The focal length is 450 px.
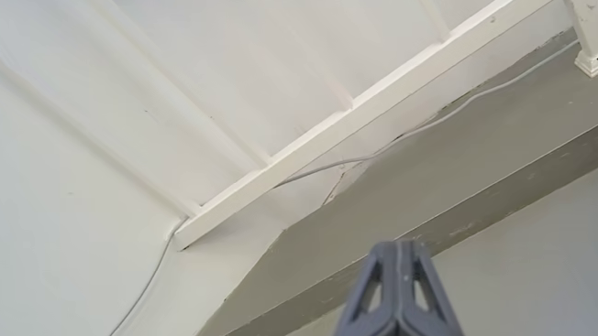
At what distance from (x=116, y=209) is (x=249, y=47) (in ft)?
1.368

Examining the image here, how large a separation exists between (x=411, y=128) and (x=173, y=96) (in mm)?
494

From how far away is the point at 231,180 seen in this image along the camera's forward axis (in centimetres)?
101.5

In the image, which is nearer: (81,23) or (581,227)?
(581,227)

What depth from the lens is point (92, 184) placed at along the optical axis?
2.955 ft

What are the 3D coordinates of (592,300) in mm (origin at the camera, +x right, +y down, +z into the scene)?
(362, 163, 490)

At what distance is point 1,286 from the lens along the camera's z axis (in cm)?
83.5

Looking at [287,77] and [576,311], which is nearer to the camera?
[576,311]

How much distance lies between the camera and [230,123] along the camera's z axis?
0.825 m

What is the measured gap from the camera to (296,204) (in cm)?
108.7

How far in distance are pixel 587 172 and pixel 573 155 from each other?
4.3 cm

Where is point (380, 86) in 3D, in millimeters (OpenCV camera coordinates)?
(138, -137, 763)

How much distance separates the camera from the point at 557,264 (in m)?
0.562

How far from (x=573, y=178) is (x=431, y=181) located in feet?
0.784

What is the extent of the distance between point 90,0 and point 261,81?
0.371 metres

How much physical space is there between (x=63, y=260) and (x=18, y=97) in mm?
290

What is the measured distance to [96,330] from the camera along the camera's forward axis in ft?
2.959

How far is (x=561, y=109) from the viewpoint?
0.672m

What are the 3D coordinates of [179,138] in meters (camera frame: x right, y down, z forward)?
(-0.235, -0.056, 0.972)

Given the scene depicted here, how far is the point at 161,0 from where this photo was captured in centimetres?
96.2
